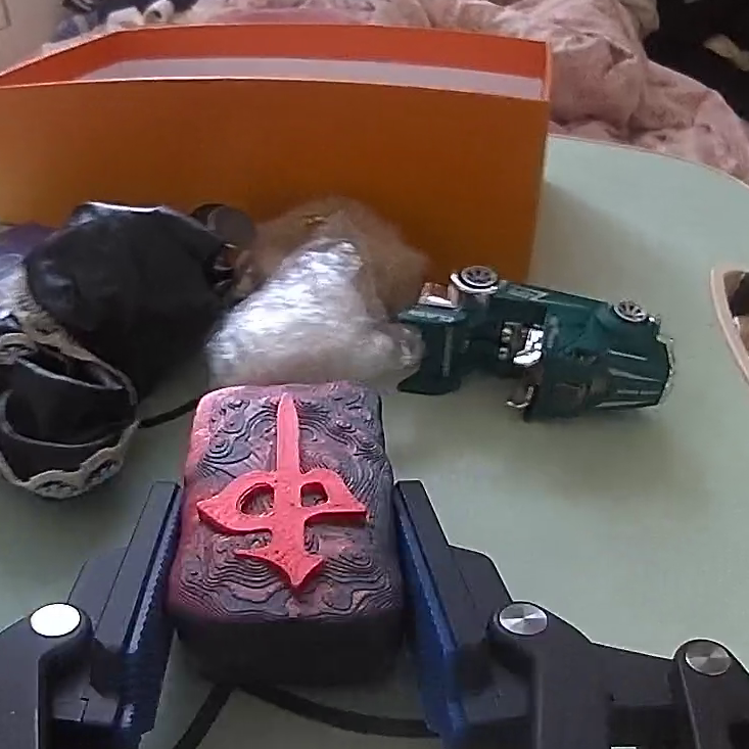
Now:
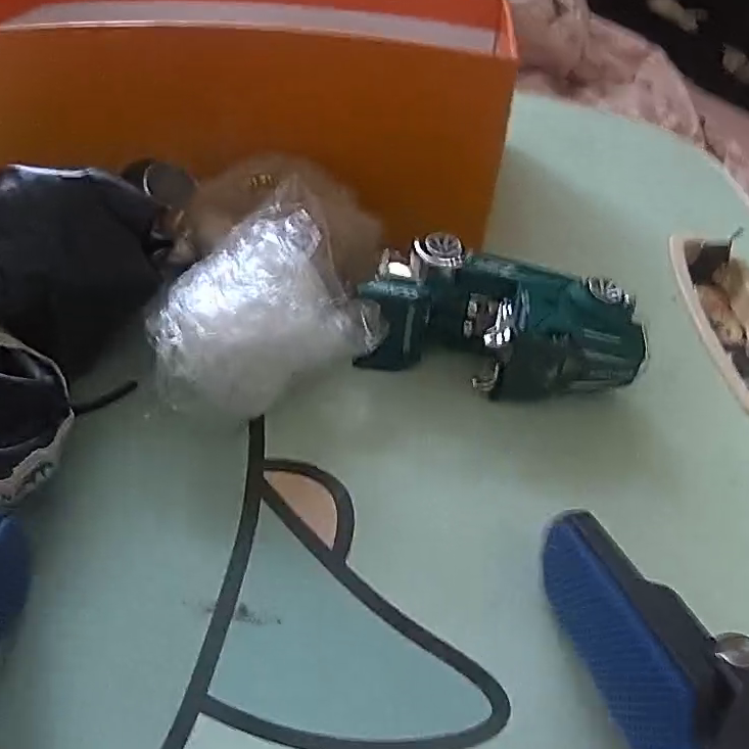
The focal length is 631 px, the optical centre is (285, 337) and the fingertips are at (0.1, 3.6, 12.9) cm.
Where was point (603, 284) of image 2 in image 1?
[629, 308]
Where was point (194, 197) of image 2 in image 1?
[256, 238]
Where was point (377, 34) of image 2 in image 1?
[429, 84]
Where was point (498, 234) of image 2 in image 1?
[541, 267]
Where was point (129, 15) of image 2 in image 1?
[199, 70]
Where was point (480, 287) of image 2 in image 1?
[514, 314]
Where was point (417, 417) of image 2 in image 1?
[456, 436]
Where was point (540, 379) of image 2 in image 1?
[569, 399]
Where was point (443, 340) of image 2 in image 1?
[482, 364]
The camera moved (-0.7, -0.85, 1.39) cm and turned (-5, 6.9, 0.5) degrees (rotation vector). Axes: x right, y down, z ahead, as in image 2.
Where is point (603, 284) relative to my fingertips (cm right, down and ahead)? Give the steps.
In image 1: (629, 308)
Lens distortion: too large to triangulate
Depth ≈ 13.5 cm
Right of the camera ≈ 7.5 cm
Down from the camera ≈ -1.3 cm
Offset = (right, down, depth) − fingertips = (7.5, -1.3, 13.5) − (0.1, 3.6, 12.9) = (7.4, -4.9, 0.6) cm
If I closed now, would that point be between the fingertips? no
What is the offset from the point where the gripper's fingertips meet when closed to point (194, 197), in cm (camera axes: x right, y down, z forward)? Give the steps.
In image 1: (256, 238)
Lens distortion: small
Corrected for the turn = (256, 238) rotated by (5, -6.9, -0.5) degrees = (177, 179)
Parallax in y = 179 − 197 = -18 px
Pixels from centre = 179 − 337 = -158 px
Depth = (focal length × move down − pixels from centre × move ahead) ÷ parallax = (631 × (-0.85) − (-158) × 1.39) ÷ (-18) = (-536.35 − (-219.62)) ÷ (-18) = -316.73 ÷ (-18) = 17.6 cm
Right of the camera = (x − centre x) × depth ÷ focal length = (194 − 285) × 17.6 ÷ 631 = -2.5 cm
Down from the camera = (y − centre y) × depth ÷ focal length = (197 − 337) × 17.6 ÷ 631 = -3.9 cm
Offset = (right, down, depth) − fingertips = (-2.5, -3.9, 17.6) − (0.1, 3.6, 12.9) = (-2.6, -7.5, 4.7) cm
If I closed now, would that point be between the fingertips? no
